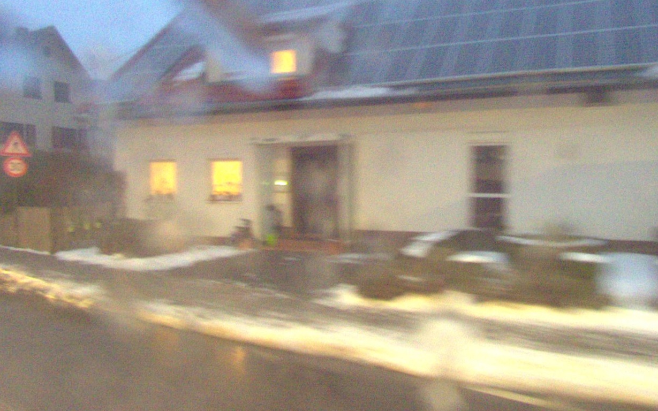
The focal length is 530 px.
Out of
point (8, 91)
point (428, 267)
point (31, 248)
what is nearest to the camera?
point (428, 267)

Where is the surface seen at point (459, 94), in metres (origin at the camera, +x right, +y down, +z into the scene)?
(2.88, -2.36, 11.61)

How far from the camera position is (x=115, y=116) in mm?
15756

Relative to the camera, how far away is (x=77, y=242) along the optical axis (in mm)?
15434

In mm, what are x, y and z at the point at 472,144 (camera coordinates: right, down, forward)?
(3332, -1378, 12199)

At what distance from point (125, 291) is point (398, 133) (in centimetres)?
699

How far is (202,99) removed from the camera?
48.0 ft

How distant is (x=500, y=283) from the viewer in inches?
240

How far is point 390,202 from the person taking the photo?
12.9 meters

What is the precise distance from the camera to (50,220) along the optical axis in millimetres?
14783

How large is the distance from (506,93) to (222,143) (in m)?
7.68

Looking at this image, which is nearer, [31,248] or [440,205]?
[440,205]

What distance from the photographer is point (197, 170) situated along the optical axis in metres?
15.3

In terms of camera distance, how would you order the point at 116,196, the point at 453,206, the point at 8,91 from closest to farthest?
the point at 453,206 < the point at 116,196 < the point at 8,91

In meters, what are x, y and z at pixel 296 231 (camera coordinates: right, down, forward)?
(-0.83, 0.68, 14.13)

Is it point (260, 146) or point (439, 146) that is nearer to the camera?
point (439, 146)

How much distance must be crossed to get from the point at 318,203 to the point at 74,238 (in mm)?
7068

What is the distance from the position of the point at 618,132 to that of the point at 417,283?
22.0 ft

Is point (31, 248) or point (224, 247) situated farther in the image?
point (31, 248)

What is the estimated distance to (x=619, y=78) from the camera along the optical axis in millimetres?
10486

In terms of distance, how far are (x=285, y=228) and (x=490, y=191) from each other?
537 cm

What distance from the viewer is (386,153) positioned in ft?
42.4

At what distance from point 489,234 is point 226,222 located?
23.9 ft
